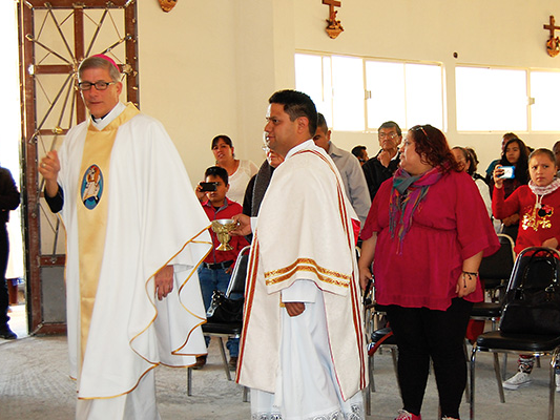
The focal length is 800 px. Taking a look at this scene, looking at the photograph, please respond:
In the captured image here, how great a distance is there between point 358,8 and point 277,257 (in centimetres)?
839

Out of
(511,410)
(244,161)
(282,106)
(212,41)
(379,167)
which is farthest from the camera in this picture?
(212,41)

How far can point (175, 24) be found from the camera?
944cm

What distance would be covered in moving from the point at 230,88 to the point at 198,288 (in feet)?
20.3

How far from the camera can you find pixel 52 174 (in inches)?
148

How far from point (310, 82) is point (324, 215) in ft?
24.9

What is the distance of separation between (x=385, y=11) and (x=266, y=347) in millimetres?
8739

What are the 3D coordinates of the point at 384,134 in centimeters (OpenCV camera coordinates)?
(86, -62, 656)

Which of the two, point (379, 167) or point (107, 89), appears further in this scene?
point (379, 167)

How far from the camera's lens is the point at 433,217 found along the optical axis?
3944 mm

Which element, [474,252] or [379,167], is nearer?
[474,252]

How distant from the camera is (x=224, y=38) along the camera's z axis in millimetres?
9819

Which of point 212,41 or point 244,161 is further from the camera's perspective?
point 212,41

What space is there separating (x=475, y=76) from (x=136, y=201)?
9.75 metres

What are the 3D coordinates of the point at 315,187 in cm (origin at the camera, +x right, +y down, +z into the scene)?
(15, -10, 343)

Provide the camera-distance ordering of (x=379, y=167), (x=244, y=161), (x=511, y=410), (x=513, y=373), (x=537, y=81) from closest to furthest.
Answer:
(x=511, y=410) → (x=513, y=373) → (x=379, y=167) → (x=244, y=161) → (x=537, y=81)

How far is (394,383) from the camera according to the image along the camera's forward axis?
5.49 meters

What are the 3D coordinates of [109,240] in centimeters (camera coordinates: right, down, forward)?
(-79, 14, 374)

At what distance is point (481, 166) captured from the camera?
1237 centimetres

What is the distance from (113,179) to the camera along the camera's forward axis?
12.4 ft

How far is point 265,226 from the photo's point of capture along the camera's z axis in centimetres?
345

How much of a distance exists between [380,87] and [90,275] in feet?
27.4

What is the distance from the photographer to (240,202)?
7.67 metres
